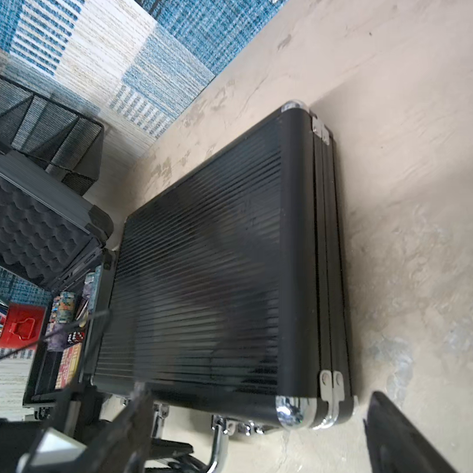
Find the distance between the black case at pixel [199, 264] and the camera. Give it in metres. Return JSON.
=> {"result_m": 0.26}
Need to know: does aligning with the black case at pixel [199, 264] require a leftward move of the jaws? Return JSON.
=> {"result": true}
